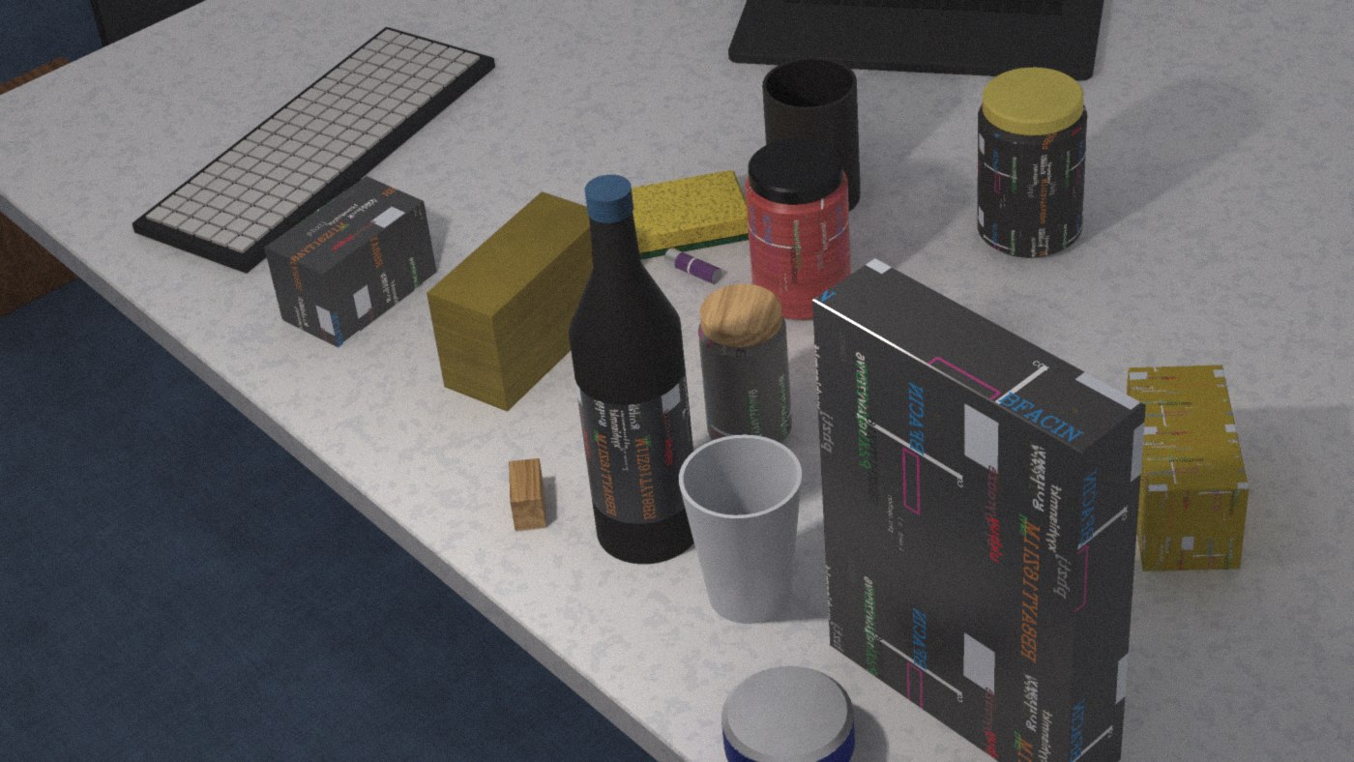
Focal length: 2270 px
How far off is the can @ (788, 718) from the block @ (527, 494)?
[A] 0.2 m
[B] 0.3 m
B
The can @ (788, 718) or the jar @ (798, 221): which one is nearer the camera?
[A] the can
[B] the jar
A
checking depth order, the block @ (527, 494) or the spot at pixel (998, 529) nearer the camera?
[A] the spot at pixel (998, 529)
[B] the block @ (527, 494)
A
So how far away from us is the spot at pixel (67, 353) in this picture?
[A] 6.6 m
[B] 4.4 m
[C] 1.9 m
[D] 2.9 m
D
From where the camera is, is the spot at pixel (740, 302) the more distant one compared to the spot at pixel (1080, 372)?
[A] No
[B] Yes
B
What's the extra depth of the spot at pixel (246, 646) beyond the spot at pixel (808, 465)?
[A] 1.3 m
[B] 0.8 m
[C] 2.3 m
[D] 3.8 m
B
